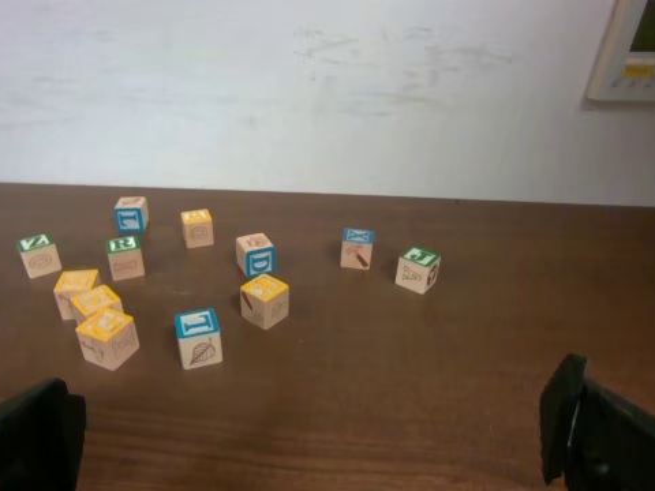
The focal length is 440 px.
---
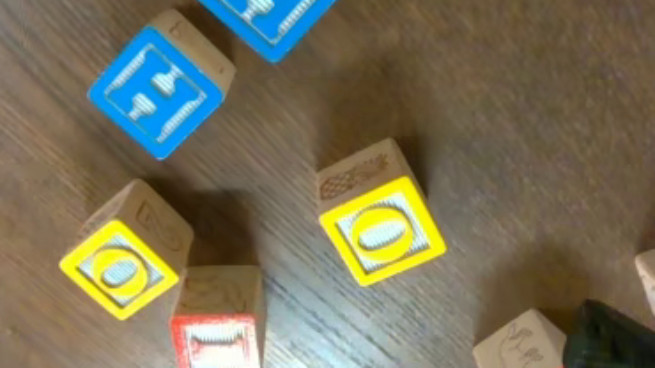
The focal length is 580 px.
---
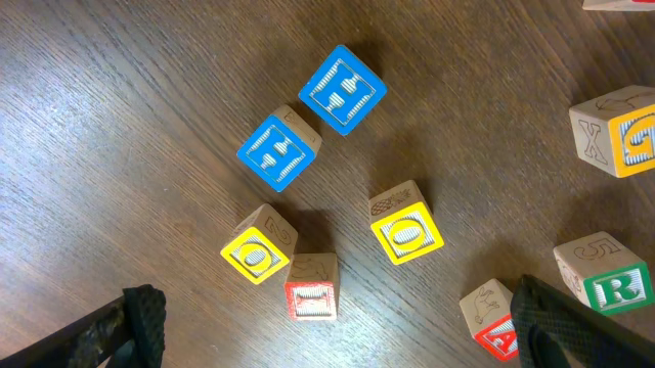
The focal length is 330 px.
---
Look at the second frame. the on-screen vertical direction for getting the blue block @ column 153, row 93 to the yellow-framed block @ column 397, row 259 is down
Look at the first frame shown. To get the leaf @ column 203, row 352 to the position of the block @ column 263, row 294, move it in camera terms 4.3 cm right, 4.0 cm up and 3.4 cm forward.
